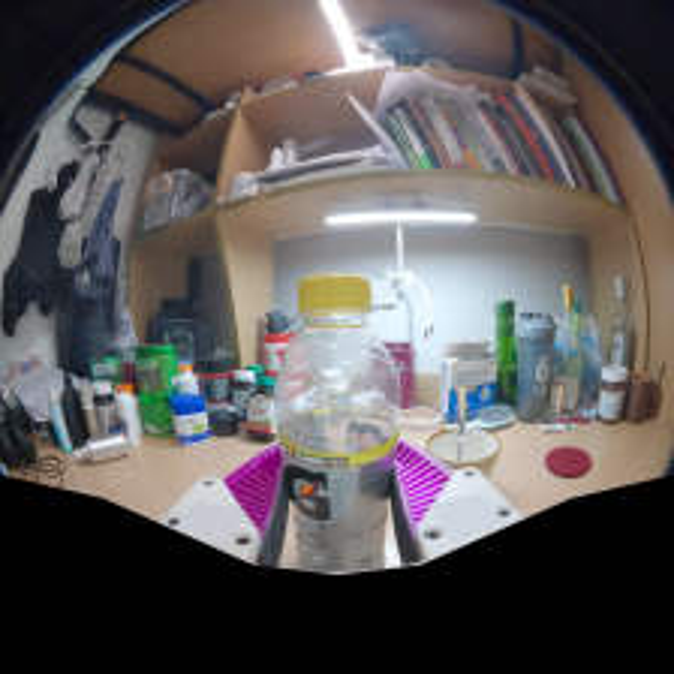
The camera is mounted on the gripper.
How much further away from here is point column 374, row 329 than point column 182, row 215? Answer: Around 9.1 in deeper.
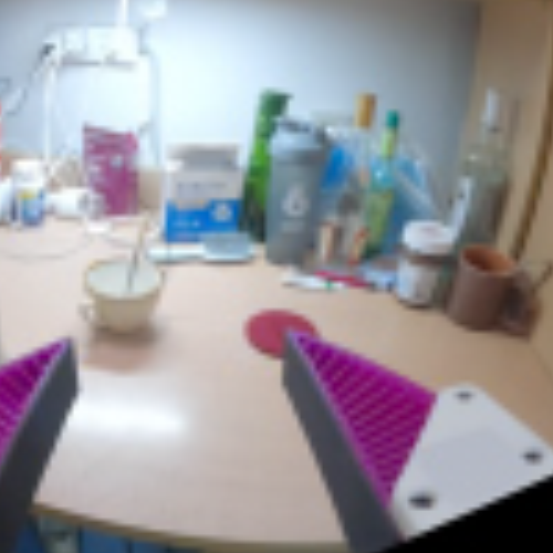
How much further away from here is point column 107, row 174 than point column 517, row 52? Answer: Around 5.5 in deeper.
